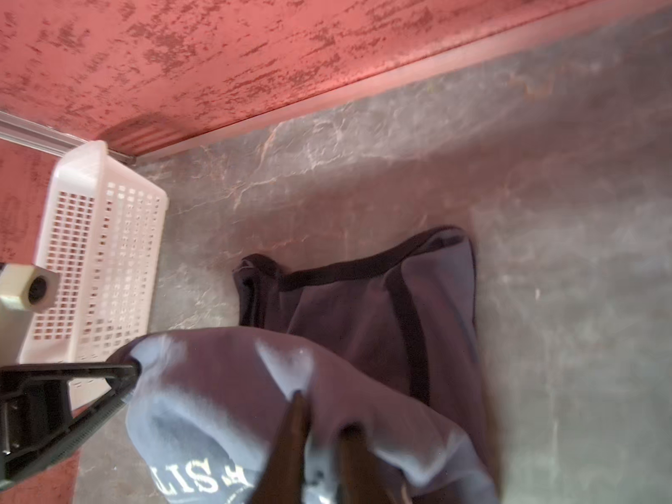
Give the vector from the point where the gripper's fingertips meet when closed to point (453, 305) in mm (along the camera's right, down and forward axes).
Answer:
(86, -16, 103)

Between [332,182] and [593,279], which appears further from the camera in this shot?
[332,182]

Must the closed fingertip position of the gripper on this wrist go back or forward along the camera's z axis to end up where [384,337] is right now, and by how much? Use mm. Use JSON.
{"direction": "forward", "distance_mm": 123}

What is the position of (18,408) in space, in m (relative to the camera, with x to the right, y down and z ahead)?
(-0.211, 0.097, 0.172)

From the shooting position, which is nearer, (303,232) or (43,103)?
(303,232)

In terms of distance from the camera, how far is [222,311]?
335mm

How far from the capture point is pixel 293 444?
0.221ft

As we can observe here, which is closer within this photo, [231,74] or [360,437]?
[360,437]

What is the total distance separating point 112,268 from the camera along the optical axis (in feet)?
1.228

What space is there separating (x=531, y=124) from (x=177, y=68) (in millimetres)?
318

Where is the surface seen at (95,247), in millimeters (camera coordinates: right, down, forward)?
(-320, -6, 351)

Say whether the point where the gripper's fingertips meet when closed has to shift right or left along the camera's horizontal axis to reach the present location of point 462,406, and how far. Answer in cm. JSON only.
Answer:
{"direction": "right", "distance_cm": 8.7}

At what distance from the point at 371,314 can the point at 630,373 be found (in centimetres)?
14.2

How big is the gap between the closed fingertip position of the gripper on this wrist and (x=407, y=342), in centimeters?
12.7

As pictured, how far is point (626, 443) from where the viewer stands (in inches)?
6.07

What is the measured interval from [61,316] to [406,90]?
613mm

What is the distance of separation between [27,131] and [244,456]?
64.3 cm

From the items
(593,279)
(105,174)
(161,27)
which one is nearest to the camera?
(593,279)

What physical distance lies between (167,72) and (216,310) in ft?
0.831

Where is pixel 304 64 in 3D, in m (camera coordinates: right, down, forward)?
(-0.031, -0.166, 0.265)

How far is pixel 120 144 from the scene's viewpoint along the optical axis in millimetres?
476

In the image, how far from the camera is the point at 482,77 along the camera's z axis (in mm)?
210

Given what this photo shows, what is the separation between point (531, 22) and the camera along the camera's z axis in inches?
8.00

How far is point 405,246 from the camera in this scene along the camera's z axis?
22.3cm

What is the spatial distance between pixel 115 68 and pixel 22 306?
0.777 ft

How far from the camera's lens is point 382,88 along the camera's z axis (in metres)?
0.253

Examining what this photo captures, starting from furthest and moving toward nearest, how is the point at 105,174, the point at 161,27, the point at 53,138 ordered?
the point at 53,138
the point at 105,174
the point at 161,27
